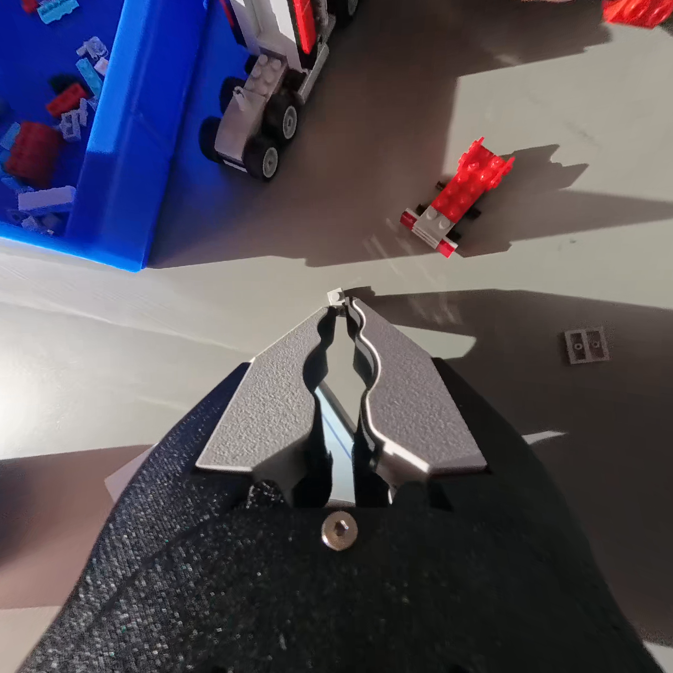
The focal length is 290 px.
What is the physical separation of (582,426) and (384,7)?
0.26m

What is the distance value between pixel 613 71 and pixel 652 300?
12.5 centimetres

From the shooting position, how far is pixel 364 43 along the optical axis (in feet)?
0.55

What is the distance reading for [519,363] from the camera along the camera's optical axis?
14.4cm

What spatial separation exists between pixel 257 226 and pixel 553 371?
0.17m

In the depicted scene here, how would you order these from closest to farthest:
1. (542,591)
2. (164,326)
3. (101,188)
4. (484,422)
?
(542,591) < (484,422) < (101,188) < (164,326)

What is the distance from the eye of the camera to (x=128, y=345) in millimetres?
164

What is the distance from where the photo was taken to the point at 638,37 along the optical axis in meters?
0.15

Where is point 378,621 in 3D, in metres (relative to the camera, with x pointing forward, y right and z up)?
(0.041, 0.006, -0.040)

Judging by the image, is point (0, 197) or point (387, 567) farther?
point (0, 197)

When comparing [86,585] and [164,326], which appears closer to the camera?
[86,585]

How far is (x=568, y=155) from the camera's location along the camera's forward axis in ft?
0.49

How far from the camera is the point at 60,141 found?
17.4cm

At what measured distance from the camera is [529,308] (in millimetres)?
146

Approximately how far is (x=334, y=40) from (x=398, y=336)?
7.35 inches

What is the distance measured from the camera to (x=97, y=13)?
18.1 cm

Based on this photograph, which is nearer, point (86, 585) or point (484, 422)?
point (86, 585)

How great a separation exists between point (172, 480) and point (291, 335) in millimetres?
58

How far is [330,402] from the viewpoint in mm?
152

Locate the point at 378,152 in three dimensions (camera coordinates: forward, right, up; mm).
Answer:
(161, 24, 103)

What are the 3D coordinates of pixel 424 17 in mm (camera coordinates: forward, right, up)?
(165, 51, 184)

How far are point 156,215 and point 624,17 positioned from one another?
7.95 inches

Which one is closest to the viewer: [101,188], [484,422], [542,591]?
[542,591]
